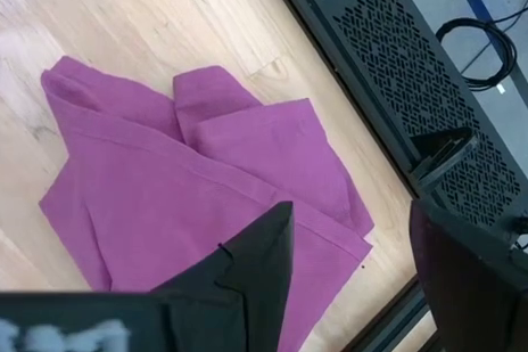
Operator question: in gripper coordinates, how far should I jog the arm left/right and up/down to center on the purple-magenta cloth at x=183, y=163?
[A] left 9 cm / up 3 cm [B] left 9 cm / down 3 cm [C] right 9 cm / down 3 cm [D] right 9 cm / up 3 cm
[B] left 9 cm / down 3 cm

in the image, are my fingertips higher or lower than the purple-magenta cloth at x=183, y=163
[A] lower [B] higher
[A] lower

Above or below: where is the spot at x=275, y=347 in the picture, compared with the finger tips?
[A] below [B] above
[A] below

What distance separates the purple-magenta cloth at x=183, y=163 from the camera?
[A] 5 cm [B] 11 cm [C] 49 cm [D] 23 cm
[D] 23 cm

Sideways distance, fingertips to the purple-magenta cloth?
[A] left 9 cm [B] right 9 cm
[A] left 9 cm

